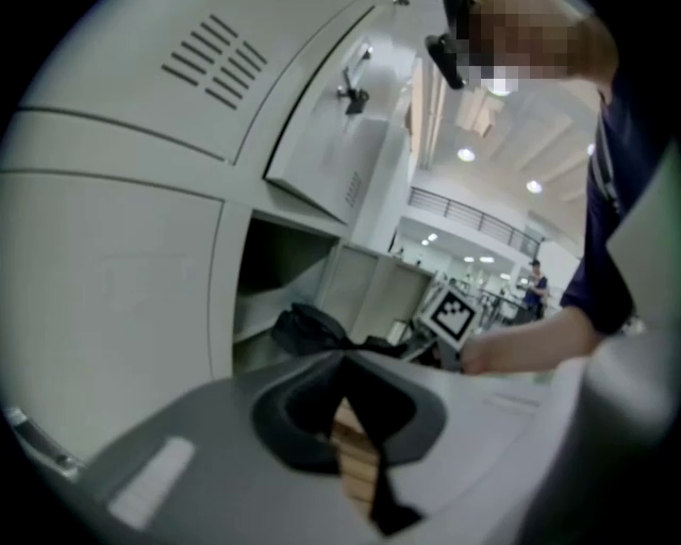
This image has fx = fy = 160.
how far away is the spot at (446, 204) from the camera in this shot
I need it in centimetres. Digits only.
535
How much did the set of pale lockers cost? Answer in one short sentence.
I can't tell the lockers' price from a photo.
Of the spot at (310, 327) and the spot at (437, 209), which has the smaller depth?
spot at (310, 327)
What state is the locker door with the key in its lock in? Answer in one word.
Open
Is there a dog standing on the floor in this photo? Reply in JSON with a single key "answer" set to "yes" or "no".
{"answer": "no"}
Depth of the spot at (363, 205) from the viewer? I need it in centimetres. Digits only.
40
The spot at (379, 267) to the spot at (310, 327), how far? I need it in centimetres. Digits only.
23
